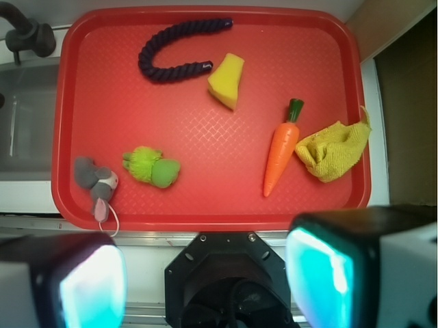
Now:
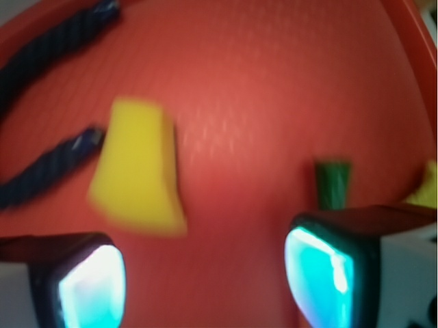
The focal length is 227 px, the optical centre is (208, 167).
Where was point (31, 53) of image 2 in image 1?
[193, 25]
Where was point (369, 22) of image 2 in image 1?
[330, 62]
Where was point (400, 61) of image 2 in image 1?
[339, 81]
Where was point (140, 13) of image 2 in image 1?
[239, 28]
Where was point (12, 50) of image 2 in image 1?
[179, 20]
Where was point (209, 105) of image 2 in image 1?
[255, 72]
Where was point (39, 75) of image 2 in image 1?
[188, 35]
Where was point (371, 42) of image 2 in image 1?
[328, 70]
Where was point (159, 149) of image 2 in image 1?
[239, 73]
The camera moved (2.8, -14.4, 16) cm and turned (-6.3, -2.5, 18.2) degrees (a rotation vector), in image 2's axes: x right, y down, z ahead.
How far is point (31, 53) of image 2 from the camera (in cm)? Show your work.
Match in image 1: (193, 25)
Lens distortion: too large to triangulate
Depth by eye ≈ 11.7 cm
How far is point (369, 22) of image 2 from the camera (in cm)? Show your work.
Match in image 1: (330, 62)
Lens distortion: too large to triangulate
Depth by eye ≈ 12.7 cm
